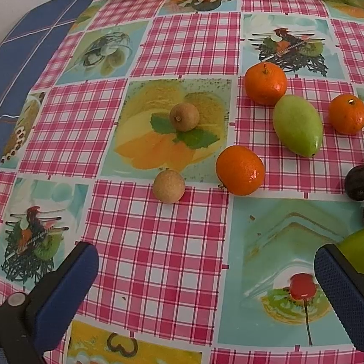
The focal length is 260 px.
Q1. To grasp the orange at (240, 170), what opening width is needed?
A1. About 32 millimetres

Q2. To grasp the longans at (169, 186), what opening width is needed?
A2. About 24 millimetres

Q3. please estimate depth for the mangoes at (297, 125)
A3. About 184 millimetres

